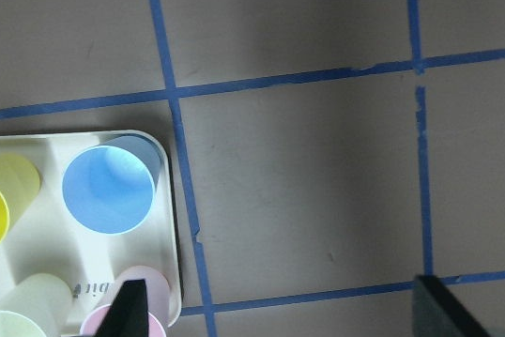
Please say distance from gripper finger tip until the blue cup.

29.5 centimeters.

